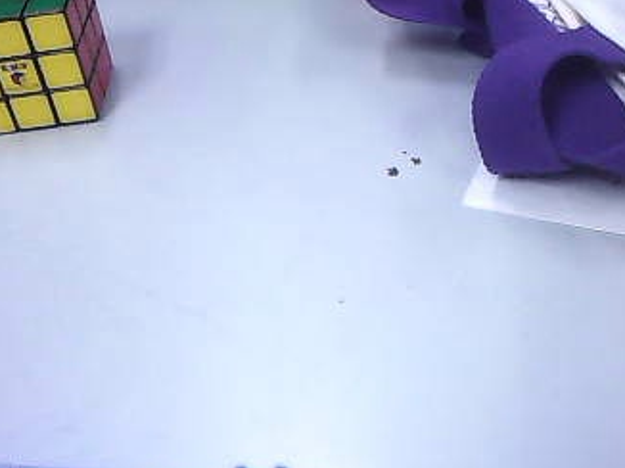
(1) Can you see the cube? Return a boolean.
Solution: True
